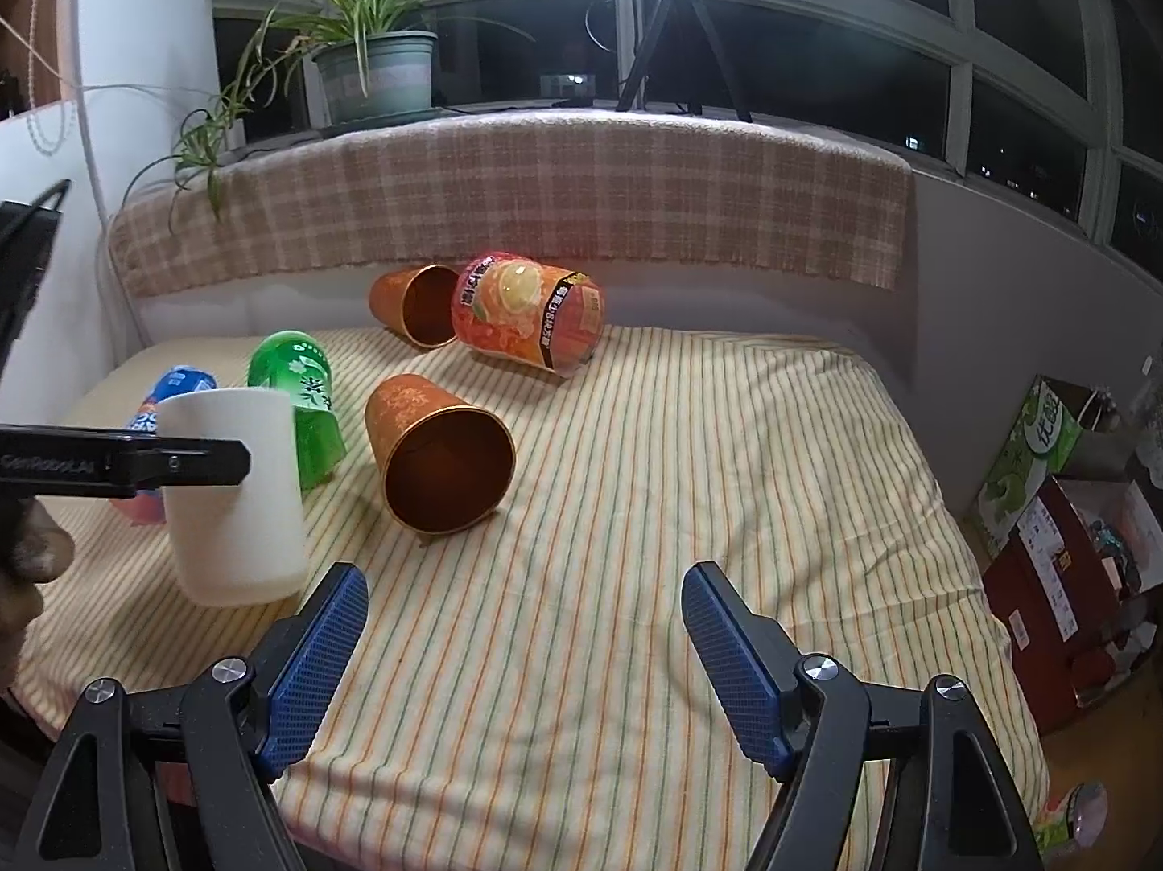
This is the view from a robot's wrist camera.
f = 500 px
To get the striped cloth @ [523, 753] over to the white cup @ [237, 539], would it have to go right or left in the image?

left

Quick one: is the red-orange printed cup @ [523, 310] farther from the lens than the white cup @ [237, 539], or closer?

farther

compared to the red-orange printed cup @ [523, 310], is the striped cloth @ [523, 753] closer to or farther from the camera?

closer

